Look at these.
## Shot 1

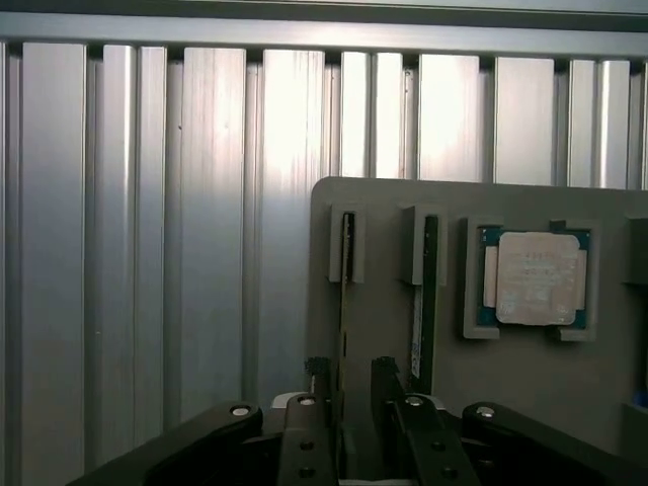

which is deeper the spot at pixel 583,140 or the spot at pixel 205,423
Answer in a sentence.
Looking at the spot at pixel 583,140 and the spot at pixel 205,423, the one further back is the spot at pixel 583,140.
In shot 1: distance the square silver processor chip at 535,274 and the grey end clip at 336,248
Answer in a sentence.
The square silver processor chip at 535,274 and the grey end clip at 336,248 are 9.4 centimeters apart.
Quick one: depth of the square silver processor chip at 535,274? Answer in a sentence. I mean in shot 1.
Along the camera's viewing axis, the square silver processor chip at 535,274 is 18.4 centimeters out.
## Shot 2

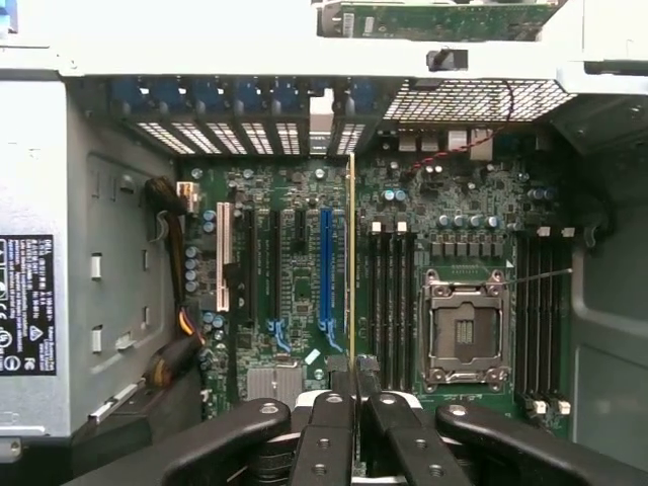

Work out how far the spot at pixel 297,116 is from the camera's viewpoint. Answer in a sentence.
Measured from the camera, the spot at pixel 297,116 is 22.2 centimeters away.
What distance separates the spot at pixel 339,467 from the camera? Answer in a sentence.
From the viewpoint of this photo, the spot at pixel 339,467 is 7.5 centimeters away.
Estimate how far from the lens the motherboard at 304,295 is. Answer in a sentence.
The distance from the camera to the motherboard at 304,295 is 32.9 centimeters.
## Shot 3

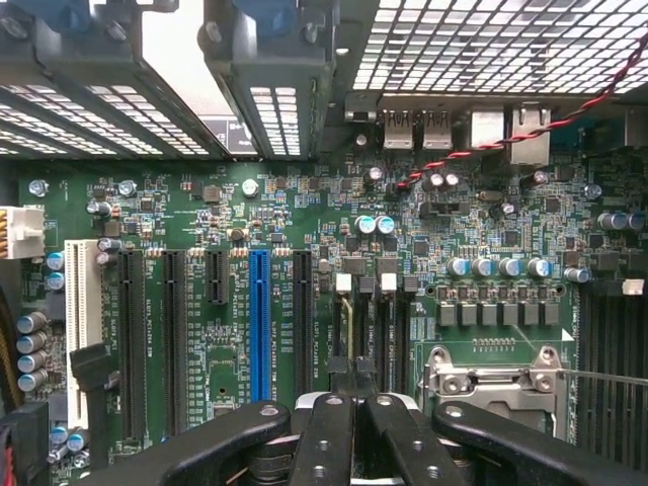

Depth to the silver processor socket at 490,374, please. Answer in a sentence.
Relative to the camera, the silver processor socket at 490,374 sits at a depth of 19.4 centimeters.
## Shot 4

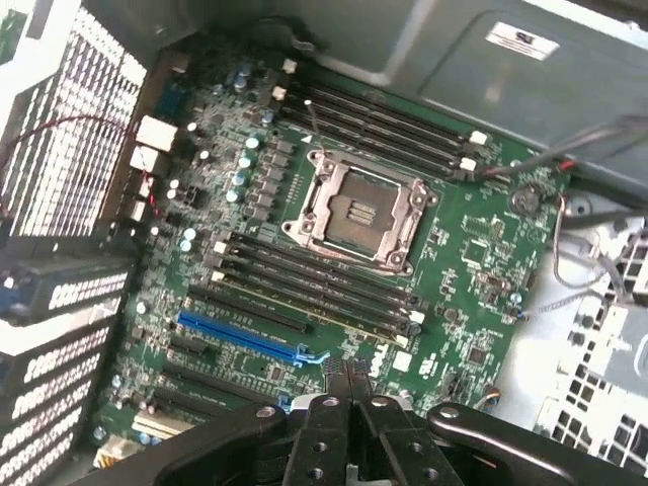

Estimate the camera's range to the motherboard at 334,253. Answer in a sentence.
Relative to the camera, the motherboard at 334,253 sits at a depth of 29.7 centimeters.
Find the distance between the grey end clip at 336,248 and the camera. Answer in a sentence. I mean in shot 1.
Relative to the camera, the grey end clip at 336,248 sits at a depth of 17.6 centimeters.
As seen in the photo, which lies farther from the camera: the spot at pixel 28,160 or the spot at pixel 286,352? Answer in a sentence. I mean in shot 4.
Comparing the spot at pixel 286,352 and the spot at pixel 28,160, the more distant object is the spot at pixel 286,352.
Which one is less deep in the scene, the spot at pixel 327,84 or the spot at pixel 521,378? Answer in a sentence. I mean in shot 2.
Looking at the spot at pixel 327,84 and the spot at pixel 521,378, the camera sits closer to the spot at pixel 327,84.
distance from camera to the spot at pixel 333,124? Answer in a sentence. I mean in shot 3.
The range from the camera to the spot at pixel 333,124 is 18.2 centimeters.
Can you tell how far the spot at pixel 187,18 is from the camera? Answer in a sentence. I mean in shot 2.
Along the camera's viewing axis, the spot at pixel 187,18 is 33.8 centimeters out.
